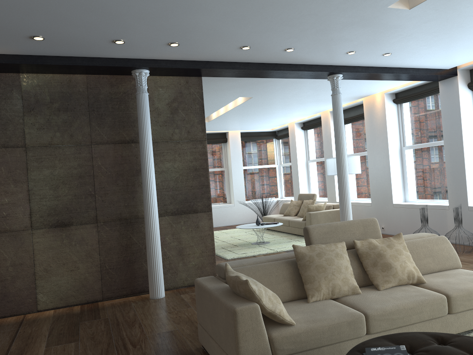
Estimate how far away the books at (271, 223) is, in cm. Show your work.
Opposite edges: (262, 223), (278, 223)
True span ≈ 34.6 cm
Span in pixels = 278 − 262 = 16 px
Focal length ≈ 410 px
Depth = focal length × true span / span in pixels = 410 × 34.6 / 16 = 886.6 cm
